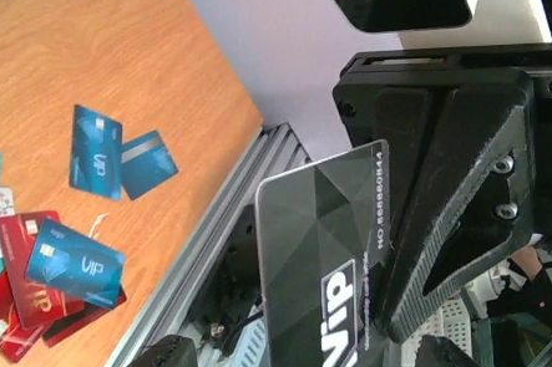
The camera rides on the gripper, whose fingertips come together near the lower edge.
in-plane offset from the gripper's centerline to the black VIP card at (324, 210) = Right 0.4 cm, then up 1.9 cm
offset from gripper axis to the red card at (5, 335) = Left 21.4 cm, then down 17.1 cm
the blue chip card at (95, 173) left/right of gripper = Left
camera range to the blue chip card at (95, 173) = 45.1 cm
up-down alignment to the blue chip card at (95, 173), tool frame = Down 11.3 cm
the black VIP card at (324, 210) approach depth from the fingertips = 2.6 cm
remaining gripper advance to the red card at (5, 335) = 18.7 cm
